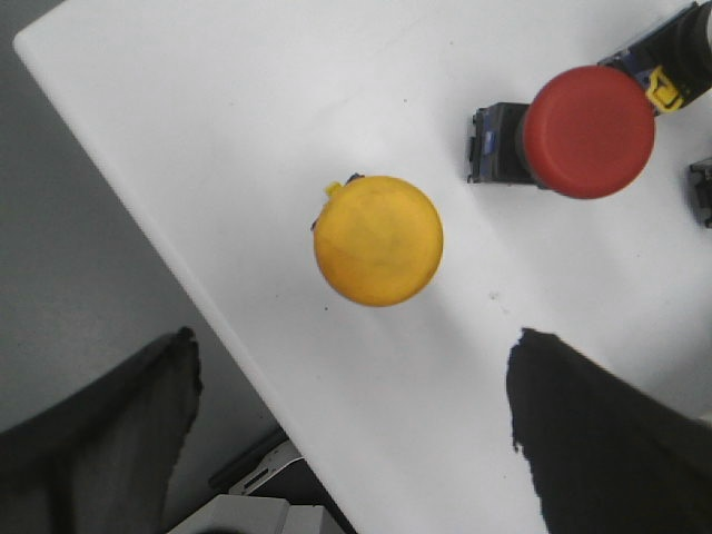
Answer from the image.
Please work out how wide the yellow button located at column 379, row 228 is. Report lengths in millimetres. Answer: 37
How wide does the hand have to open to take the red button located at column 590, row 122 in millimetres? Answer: 37
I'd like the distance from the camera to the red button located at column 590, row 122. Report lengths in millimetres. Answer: 158
